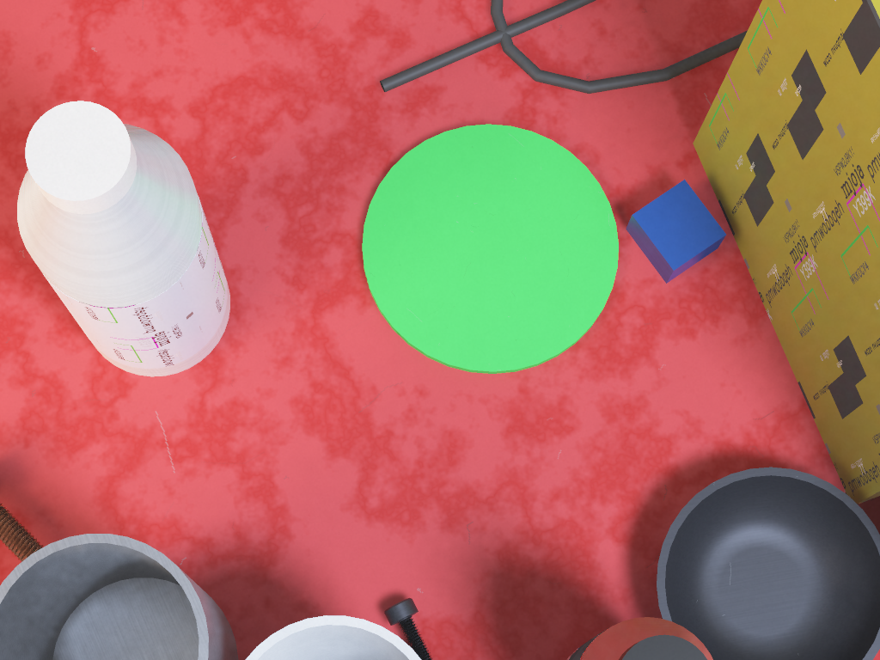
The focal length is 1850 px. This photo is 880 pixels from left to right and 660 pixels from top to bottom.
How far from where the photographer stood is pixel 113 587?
0.675 metres

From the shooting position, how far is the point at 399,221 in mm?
710

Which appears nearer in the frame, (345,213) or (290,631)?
(290,631)

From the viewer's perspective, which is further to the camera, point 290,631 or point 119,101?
point 119,101

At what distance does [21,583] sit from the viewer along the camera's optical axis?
57.6 cm

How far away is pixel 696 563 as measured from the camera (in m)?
0.680

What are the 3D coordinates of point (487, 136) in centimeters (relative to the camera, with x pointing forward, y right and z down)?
(71.8, 1.9, -7.5)

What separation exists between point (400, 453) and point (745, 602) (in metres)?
0.139

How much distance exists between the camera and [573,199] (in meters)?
0.713

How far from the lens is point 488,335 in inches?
27.56

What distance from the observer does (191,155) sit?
71.8cm

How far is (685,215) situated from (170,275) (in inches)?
8.34

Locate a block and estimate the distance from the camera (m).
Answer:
(675, 231), 0.696 m

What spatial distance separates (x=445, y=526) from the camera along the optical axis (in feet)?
2.255

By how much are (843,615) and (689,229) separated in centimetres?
15.3

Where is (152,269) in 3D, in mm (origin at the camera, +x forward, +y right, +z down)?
(573, -89, -19)

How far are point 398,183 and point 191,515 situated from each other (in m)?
0.149

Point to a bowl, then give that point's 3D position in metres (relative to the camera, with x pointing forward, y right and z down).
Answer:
(773,570), at (0.683, 0.123, 0.089)

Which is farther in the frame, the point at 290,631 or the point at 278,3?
the point at 278,3
